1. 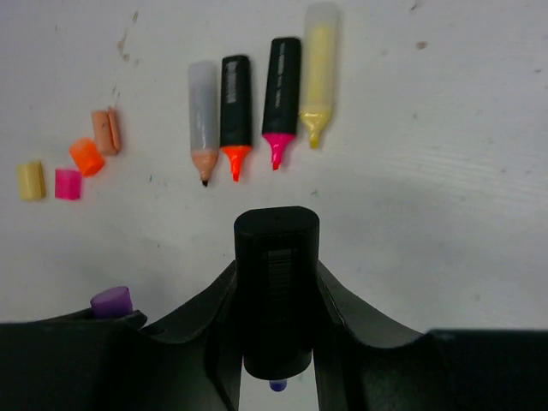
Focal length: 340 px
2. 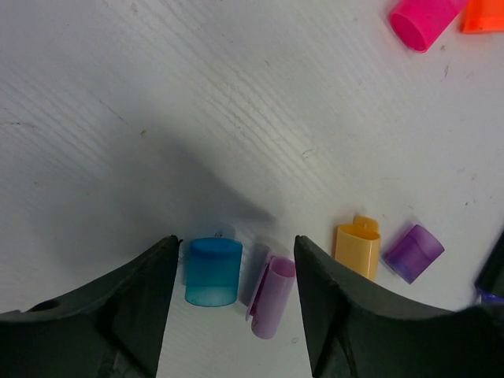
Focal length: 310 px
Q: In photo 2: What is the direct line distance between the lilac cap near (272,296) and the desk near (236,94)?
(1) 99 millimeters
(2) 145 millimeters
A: 1
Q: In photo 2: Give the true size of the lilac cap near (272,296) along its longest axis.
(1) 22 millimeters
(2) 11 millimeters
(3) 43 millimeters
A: 3
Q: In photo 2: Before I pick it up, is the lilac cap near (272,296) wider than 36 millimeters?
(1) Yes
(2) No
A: 2
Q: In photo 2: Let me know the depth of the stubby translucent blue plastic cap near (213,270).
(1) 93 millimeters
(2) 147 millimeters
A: 2
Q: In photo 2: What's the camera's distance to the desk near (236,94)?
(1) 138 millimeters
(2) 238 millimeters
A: 1
